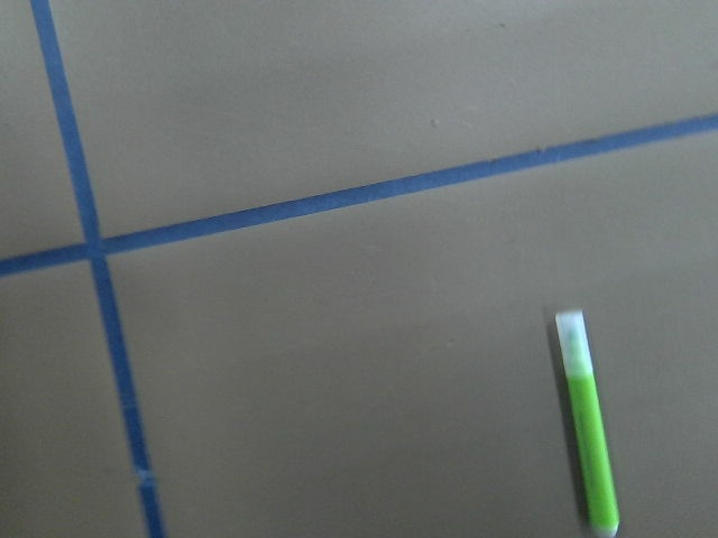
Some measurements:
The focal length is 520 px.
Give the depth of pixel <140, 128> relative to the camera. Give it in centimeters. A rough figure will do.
30cm

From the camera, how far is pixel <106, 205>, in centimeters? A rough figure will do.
30cm

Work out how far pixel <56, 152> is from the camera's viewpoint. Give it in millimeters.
298mm

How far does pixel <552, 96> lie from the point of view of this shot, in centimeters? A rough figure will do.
32cm

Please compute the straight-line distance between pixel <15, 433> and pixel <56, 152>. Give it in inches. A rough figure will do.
6in

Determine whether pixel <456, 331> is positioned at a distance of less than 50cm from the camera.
yep

